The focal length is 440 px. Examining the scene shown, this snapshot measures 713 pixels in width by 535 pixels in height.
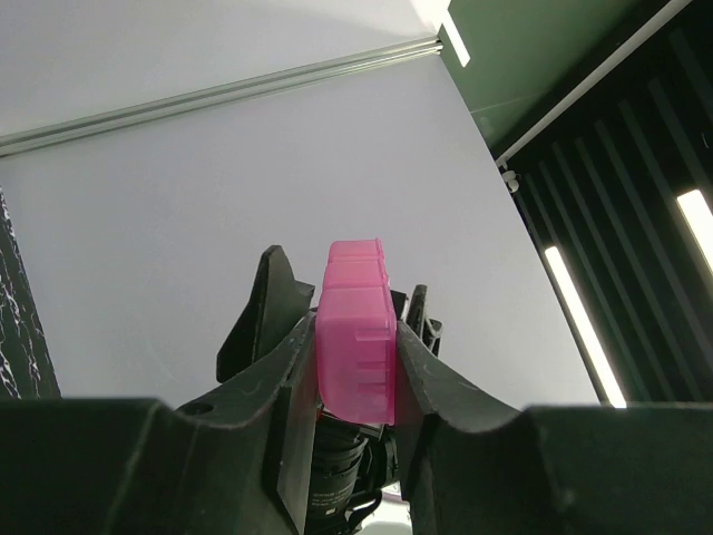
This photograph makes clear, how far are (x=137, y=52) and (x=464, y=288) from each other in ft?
2.450

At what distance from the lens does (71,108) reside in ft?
2.631

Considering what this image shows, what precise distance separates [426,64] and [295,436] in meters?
1.079

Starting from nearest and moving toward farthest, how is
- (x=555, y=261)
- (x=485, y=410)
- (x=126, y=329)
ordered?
(x=485, y=410)
(x=126, y=329)
(x=555, y=261)

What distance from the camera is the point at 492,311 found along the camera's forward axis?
2.989 feet

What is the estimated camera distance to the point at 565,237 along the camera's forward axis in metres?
3.186

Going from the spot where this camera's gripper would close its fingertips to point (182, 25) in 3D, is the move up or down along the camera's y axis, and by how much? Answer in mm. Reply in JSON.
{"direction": "up", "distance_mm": 431}

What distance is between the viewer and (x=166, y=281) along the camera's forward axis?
813 millimetres

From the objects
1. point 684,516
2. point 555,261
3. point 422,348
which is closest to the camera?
point 684,516

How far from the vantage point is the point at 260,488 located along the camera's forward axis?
61 mm

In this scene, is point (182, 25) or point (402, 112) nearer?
point (182, 25)

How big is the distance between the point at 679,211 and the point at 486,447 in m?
3.097

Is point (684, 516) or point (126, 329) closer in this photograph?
point (684, 516)

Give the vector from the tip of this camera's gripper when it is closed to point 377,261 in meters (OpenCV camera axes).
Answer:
(0.009, -0.023, 0.013)

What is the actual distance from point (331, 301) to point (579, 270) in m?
3.414

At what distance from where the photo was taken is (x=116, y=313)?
0.785 m

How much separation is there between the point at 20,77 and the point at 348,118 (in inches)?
22.98

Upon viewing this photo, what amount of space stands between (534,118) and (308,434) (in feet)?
11.411

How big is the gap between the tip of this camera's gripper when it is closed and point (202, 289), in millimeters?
735

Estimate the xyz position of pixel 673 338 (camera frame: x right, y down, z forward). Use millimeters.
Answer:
(1971, 417, 2684)

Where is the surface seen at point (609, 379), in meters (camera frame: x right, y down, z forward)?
(1.722, 0.738, 2.943)

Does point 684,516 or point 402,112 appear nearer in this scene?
point 684,516

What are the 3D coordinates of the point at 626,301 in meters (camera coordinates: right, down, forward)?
(1.812, 0.202, 2.903)

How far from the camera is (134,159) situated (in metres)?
0.851

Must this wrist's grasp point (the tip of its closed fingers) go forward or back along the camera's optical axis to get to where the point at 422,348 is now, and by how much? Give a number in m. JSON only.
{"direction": "back", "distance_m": 0.037}

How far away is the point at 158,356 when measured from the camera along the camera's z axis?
784 millimetres

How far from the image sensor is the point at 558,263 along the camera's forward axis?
3.182 meters
